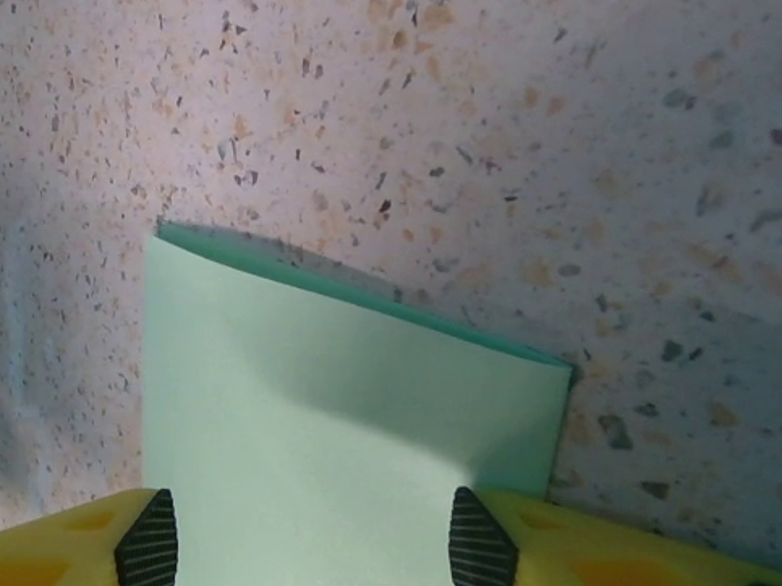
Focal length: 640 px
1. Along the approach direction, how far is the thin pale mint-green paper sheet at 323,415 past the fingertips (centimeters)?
2.5cm.
